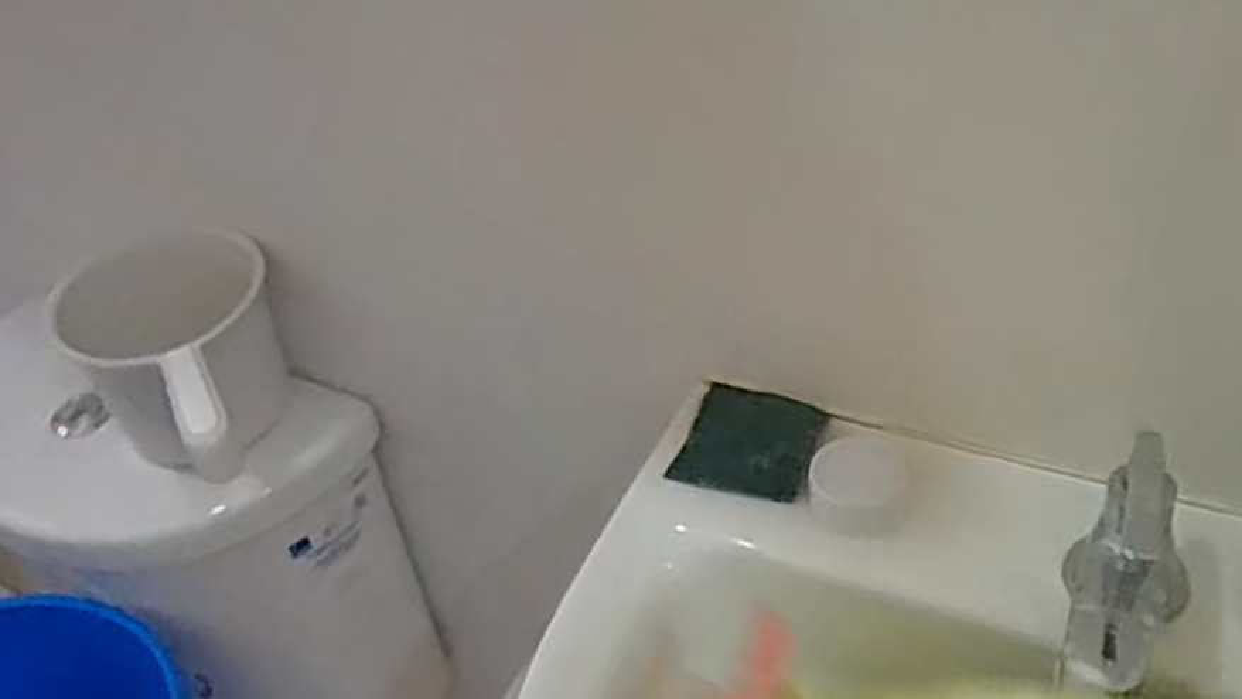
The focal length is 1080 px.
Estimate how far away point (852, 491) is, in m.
0.530
